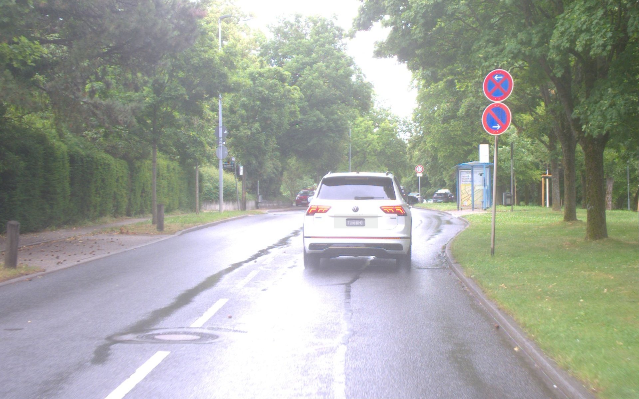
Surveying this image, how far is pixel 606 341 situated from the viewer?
946 centimetres

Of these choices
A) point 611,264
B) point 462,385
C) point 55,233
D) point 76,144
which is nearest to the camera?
point 462,385

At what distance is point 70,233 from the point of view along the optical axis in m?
27.8

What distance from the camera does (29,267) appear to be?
58.4 ft

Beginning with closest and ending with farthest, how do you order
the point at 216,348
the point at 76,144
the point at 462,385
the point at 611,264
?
the point at 462,385, the point at 216,348, the point at 611,264, the point at 76,144

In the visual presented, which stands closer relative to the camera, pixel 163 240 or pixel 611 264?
pixel 611 264

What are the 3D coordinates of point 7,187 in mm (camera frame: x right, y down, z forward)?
(-7164, -176, 26346)

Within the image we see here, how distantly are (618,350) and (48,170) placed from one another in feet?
70.6

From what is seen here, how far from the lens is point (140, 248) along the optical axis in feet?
79.3

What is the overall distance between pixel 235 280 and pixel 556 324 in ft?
22.3

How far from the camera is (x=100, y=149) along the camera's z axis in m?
35.7

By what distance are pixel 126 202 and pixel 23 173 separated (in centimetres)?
1351

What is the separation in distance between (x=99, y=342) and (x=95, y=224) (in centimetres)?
2341

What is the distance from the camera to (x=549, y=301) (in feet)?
42.7

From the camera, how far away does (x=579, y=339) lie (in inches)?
384

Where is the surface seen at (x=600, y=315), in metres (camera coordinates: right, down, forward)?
(2.86, 1.20, 11.55)

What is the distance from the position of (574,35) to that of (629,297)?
8.33m

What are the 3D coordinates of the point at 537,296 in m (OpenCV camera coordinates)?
(2.60, 1.18, 13.48)

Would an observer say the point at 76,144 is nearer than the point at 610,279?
No

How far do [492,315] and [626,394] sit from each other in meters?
5.49

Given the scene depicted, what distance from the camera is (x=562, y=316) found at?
11.3 metres

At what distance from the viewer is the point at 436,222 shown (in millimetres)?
17969

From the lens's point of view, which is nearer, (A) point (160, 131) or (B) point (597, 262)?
(B) point (597, 262)
